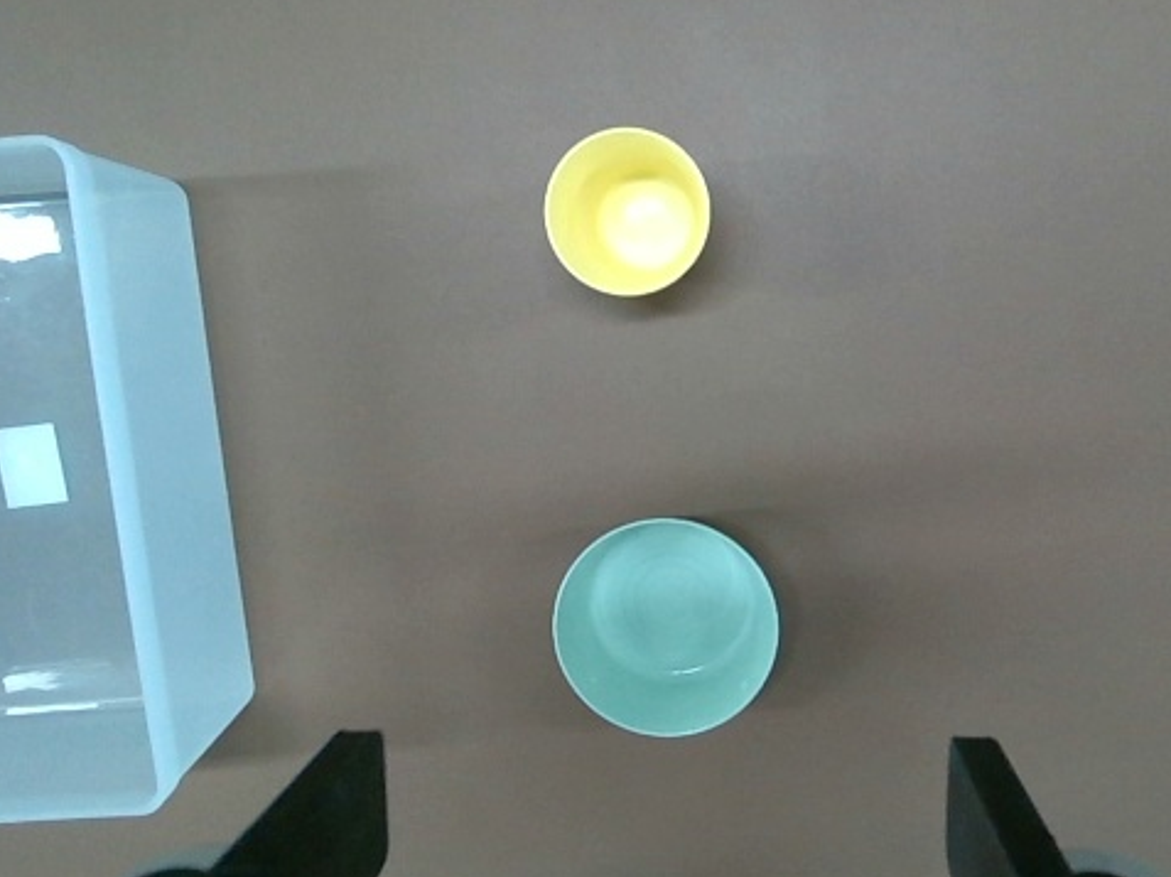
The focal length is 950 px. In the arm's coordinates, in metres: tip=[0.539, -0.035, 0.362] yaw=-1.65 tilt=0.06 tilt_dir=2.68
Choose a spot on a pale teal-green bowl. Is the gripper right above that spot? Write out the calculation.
Pale teal-green bowl: at (666, 615)
Spot straight below the gripper: (730, 403)
Error right in the image ≈ -0.040 m
Error up in the image ≈ -0.126 m
Image right, in the arm's axes = (cos(yaw), sin(yaw)) = (cos(-1.65), sin(-1.65)) = (-0.079, -0.997)
Image up, in the arm's axes = (-sin(yaw), cos(yaw)) = (0.997, -0.079)
Move = error right × image right + error up × image up = -0.040 × (-0.079, -0.997) + (-0.126) × (0.997, -0.079) = (-0.122, 0.050) m
Goal = tip + move = (0.539, -0.035) + (-0.122, 0.050) = (0.417, 0.015) m
Length of the move = √((-0.122)² + 0.050²) = 0.132 m
Lined up (within 0.02 m)? 0.132 ≥ 0.02, so no
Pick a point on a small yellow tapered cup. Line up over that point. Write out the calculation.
Small yellow tapered cup: at (629, 195)
Spot straight below the gripper: (730, 403)
Error right in the image ≈ -0.052 m
Error up in the image ≈ 0.116 m
Image right, in the arm's axes = (cos(yaw), sin(yaw)) = (cos(-1.65), sin(-1.65)) = (-0.079, -0.997)
Image up, in the arm's axes = (-sin(yaw), cos(yaw)) = (0.997, -0.079)
Move = error right × image right + error up × image up = -0.052 × (-0.079, -0.997) + 0.116 × (0.997, -0.079) = (0.120, 0.043) m
Goal = tip + move = (0.539, -0.035) + (0.120, 0.043) = (0.659, 0.008) m
Length of the move = √(0.120² + 0.043²) = 0.127 m
Lined up before the move (within 0.02 m)? 0.127 ≥ 0.02, so no
